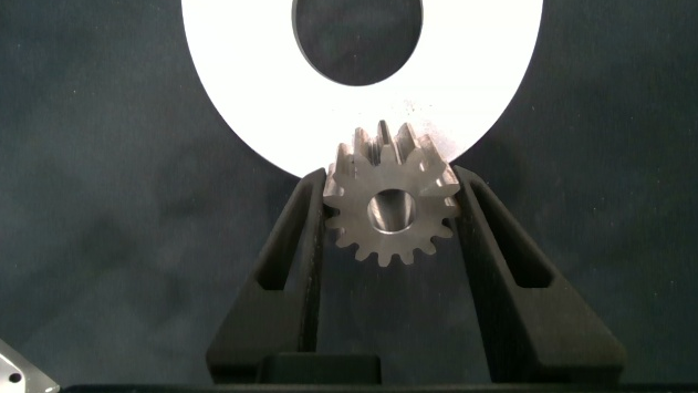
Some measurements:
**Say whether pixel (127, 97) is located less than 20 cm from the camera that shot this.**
Yes

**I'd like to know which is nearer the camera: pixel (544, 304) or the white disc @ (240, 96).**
pixel (544, 304)

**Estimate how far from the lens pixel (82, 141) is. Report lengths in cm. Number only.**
17.2

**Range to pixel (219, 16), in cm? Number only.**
14.1

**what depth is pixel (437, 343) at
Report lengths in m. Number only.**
0.191

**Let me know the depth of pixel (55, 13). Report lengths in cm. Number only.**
15.5

